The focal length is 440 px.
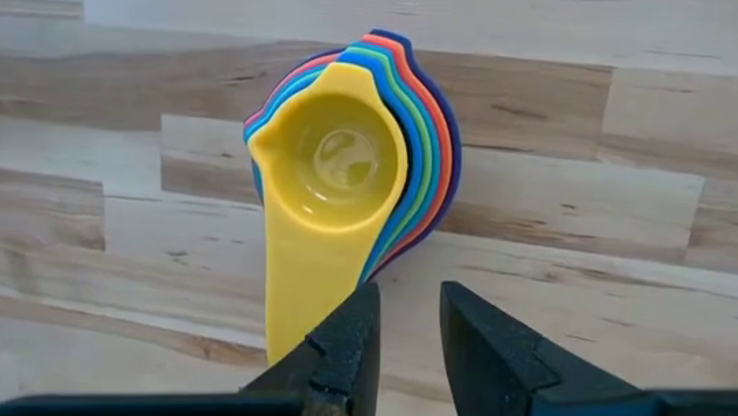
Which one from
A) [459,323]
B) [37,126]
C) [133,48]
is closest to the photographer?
[459,323]

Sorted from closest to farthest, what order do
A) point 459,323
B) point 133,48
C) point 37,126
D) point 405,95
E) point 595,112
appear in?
point 459,323 → point 405,95 → point 595,112 → point 133,48 → point 37,126

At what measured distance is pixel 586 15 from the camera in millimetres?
201

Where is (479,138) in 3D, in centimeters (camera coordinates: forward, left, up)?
(22.0, -5.4, 3.4)

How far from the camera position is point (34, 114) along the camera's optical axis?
10.50 inches

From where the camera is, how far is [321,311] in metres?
0.175

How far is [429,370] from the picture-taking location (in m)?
0.246

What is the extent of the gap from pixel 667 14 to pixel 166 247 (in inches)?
11.16

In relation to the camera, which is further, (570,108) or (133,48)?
(133,48)

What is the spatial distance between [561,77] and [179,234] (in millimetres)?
222

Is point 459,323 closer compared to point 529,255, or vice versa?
point 459,323

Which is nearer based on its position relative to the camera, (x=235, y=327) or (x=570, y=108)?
(x=570, y=108)

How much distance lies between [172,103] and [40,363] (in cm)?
21.1

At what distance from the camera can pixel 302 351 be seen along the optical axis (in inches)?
2.70

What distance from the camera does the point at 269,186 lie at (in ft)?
0.547

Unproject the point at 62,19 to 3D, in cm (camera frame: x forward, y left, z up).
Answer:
(25.2, 17.3, 10.5)

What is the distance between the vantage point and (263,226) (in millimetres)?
251

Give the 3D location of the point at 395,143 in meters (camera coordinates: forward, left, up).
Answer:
(0.156, -0.009, 0.023)

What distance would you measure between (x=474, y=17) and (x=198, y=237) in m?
0.190

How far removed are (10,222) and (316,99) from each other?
0.252 meters

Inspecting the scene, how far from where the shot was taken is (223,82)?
0.788ft

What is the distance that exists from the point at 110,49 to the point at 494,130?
8.42 inches

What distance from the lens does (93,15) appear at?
248 millimetres
